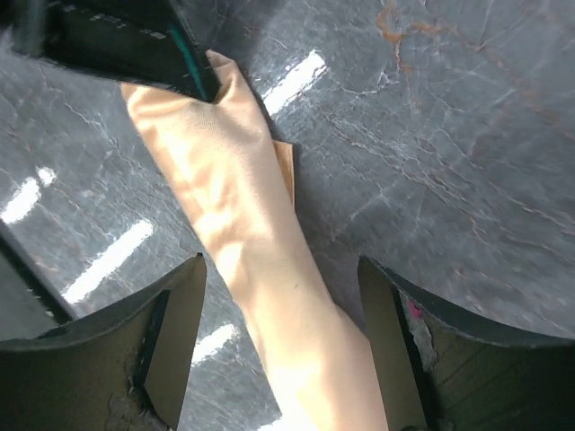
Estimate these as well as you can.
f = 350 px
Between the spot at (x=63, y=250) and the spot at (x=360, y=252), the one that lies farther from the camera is the spot at (x=63, y=250).
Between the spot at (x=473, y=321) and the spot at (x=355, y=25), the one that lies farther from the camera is the spot at (x=355, y=25).
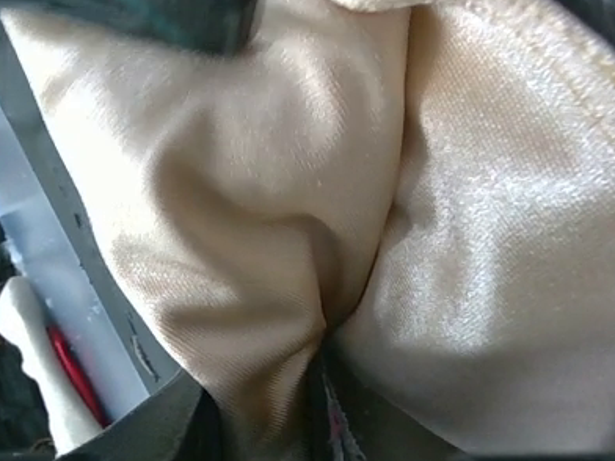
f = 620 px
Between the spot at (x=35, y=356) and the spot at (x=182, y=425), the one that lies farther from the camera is the spot at (x=35, y=356).
